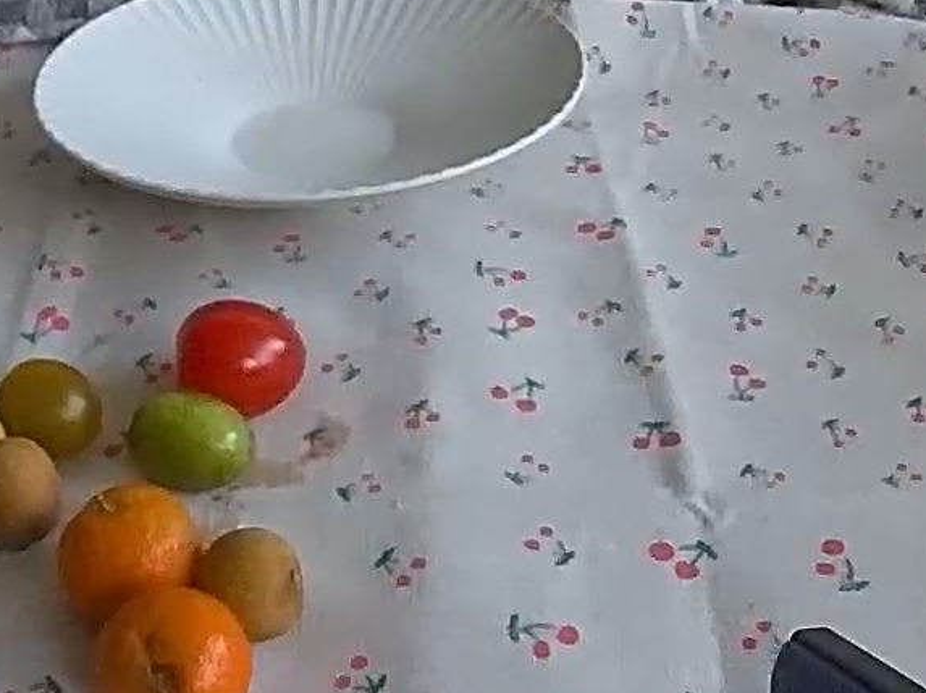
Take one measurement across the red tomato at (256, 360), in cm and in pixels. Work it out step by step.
Physical size ≈ 3.8 cm
Endpoints: (180, 326), (299, 380)
Apparent size = √((299 - 180)² + (380 - 326)²) = 131 px
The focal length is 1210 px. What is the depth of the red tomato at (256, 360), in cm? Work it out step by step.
Distance = focal length × physical size / apparent size = 1210 × 3.8 / 131 = 35.1 cm
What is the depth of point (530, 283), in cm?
40.7
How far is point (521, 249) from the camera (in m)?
0.425
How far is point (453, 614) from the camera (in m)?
0.291
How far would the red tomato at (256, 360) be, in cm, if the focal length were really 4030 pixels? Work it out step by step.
Distance = focal length × physical size / apparent size = 4030 × 3.8 / 131 = 116.9 cm
